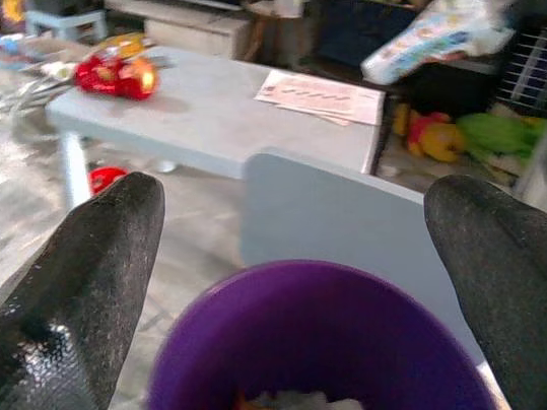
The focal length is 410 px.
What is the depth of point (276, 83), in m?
1.160
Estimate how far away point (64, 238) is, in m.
0.068
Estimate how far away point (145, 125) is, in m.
0.920
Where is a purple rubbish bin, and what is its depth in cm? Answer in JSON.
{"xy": [253, 319], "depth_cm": 46.2}
